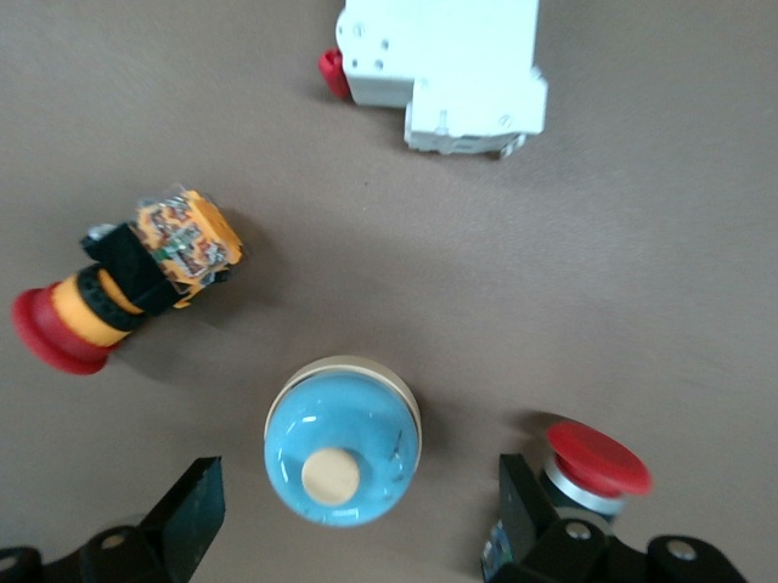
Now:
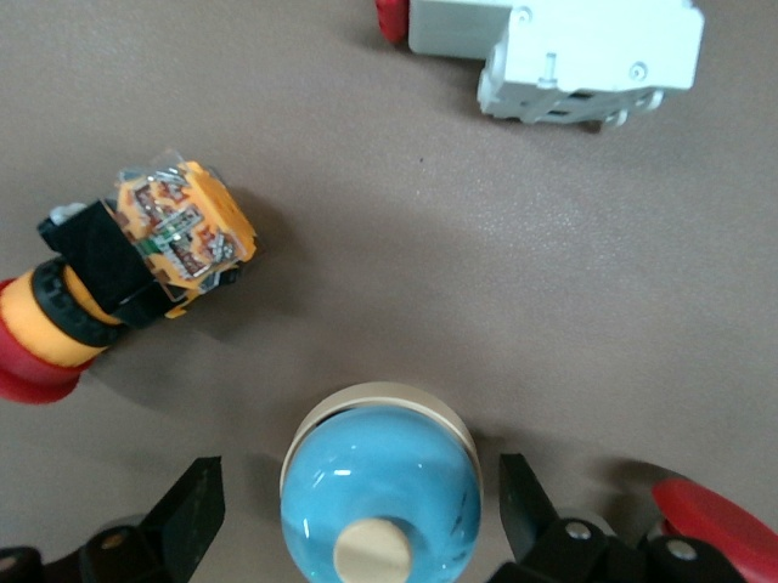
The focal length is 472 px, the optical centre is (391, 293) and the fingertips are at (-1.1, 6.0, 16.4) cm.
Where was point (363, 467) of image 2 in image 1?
[324, 414]
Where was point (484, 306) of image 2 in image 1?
[419, 294]
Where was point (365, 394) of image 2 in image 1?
[329, 363]
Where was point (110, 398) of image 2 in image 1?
[130, 375]
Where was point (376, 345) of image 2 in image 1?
[337, 327]
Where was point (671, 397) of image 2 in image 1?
[567, 361]
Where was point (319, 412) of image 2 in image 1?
[294, 378]
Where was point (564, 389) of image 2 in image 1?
[484, 357]
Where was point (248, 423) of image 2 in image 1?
[240, 390]
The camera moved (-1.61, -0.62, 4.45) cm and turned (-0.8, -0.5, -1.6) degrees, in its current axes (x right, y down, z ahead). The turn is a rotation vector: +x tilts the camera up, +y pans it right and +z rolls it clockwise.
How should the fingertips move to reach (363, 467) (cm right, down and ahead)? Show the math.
In image 1: (324, 414)
Lens distortion: small
Corrected for the turn = (324, 414) rotated by (0.8, 0.5, 1.6) degrees = (325, 405)
Shift in y = 405 - 467 = -62 px
Pixels from centre = 405 - 293 = 112 px
Depth = (focal length × move down - pixels from centre × move ahead) / shift = (472 × (-0.62) - 112 × 4.45) / (-62) = (-292.64 - 498.4) / (-62) = -791.04 / (-62) = 12.8 cm
Right of the camera = (x - centre x) × depth / focal length = (363 - 391) × 12.8 / 472 = -0.8 cm
Down from the camera = (y - centre y) × depth / focal length = (467 - 293) × 12.8 / 472 = 4.7 cm
From the fingertips = (right, down, depth) - fingertips = (-0.8, 4.7, 12.8) - (-1.1, 6.0, 16.4) = (0.3, -1.3, -3.6) cm
Between the fingers? maybe
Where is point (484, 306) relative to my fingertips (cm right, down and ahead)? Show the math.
In image 1: (419, 294)
Lens distortion: small
Corrected for the turn = (419, 294) rotated by (0.8, 0.5, 1.6) degrees = (423, 288)
Shift in x = 423 - 484 = -61 px
Pixels from centre = 423 - 391 = 32 px
Depth = (focal length × move right - pixels from centre × move ahead) / shift = (472 × (-1.61) - 32 × 4.45) / (-61) = (-759.92 - 142.4) / (-61) = -902.32 / (-61) = 14.8 cm
Right of the camera = (x - centre x) × depth / focal length = (484 - 391) × 14.8 / 472 = 2.9 cm
Down from the camera = (y - centre y) × depth / focal length = (306 - 293) × 14.8 / 472 = 0.4 cm
From the fingertips = (right, down, depth) - fingertips = (2.9, 0.4, 14.8) - (-1.1, 6.0, 16.4) = (4.0, -5.6, -1.6) cm
Between the fingers? no
